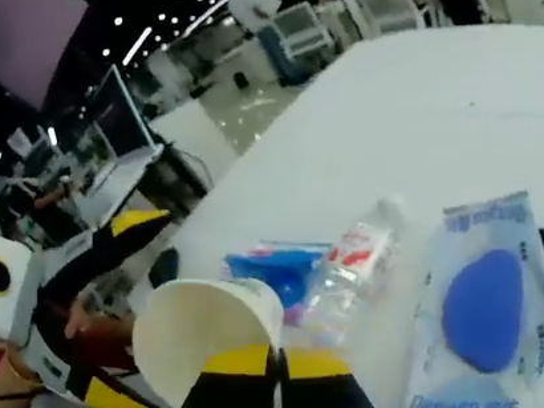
Q: Quick check: how far is the spot at pixel <494, 204> from the paper cup near <201, 331> (cm)? Leave out the unit.
A: 27.6
Q: If you measured from the camera, would the spot at pixel <439, 123> or the red label be closer?
A: red label
